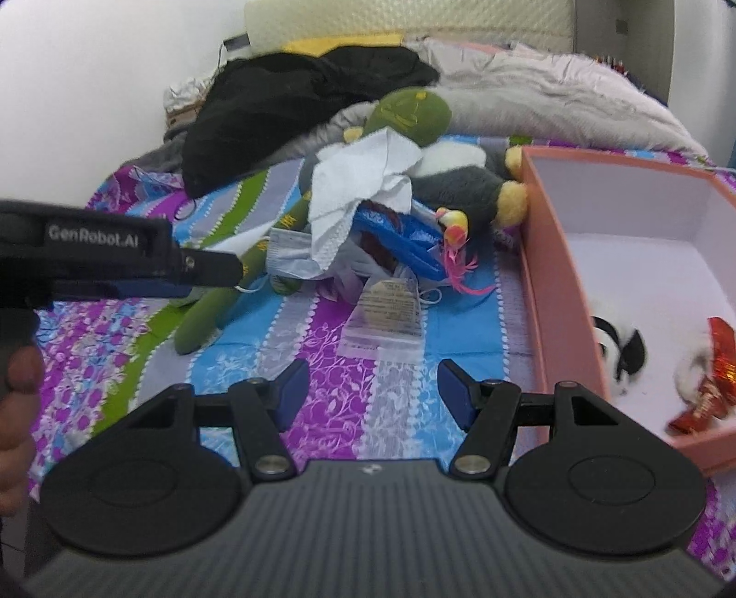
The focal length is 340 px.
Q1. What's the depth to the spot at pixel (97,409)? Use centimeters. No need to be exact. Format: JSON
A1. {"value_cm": 27}

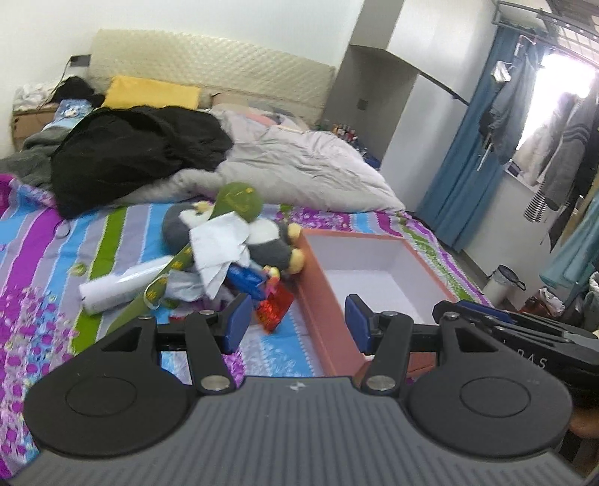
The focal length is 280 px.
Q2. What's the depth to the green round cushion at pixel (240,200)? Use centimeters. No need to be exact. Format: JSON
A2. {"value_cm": 58}

